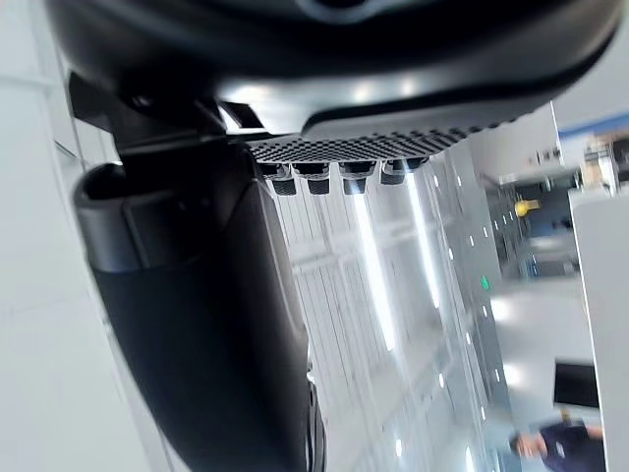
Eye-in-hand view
What depth would a depth sensor at the camera report for the spot at (283, 409)? Use millimetres. Answer in a sentence.
=> The estimated depth of the spot at (283, 409) from the camera is 65 millimeters.
depth from camera for the spot at (281, 154)
Use millimetres. Answer in a sentence.
=> The depth of the spot at (281, 154) is 81 millimeters.
depth from camera for the spot at (277, 246)
Use millimetres. Answer in a sentence.
=> The distance from the camera to the spot at (277, 246) is 73 millimeters.
Give me the depth of the spot at (291, 409). Use millimetres. Answer in a sentence.
=> In camera coordinates, the spot at (291, 409) has a depth of 68 millimeters.
How far is the spot at (300, 360) from me, looking through this camera? Use millimetres. Answer in a sentence.
=> The camera is separated from the spot at (300, 360) by 77 millimeters.
